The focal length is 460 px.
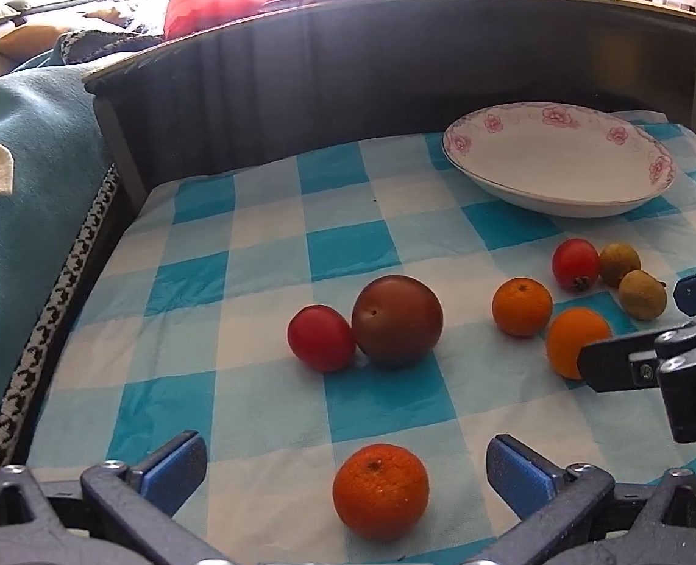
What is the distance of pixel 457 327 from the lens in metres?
0.229

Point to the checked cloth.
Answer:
(245, 397)

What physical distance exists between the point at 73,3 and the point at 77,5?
2.59 inches

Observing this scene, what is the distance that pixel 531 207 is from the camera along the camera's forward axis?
0.887 ft

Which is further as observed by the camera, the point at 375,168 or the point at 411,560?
the point at 375,168

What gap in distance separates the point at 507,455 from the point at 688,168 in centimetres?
36.6

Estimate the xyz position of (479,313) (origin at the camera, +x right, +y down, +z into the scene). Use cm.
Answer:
(7.0, 1.6, 23.4)

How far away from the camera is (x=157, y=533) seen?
0.219ft

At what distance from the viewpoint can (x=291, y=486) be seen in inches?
6.73

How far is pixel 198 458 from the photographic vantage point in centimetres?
12.5

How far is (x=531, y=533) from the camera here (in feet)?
0.223

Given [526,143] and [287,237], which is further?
[526,143]

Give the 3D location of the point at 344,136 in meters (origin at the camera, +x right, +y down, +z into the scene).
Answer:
(-0.003, -0.133, 0.397)

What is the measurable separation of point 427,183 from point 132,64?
0.265 metres

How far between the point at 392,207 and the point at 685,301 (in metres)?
0.215

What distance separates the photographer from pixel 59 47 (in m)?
0.537

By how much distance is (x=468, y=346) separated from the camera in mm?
218

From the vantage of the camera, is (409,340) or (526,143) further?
(526,143)

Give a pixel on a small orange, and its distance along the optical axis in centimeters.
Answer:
[380,491], 13.8 centimeters
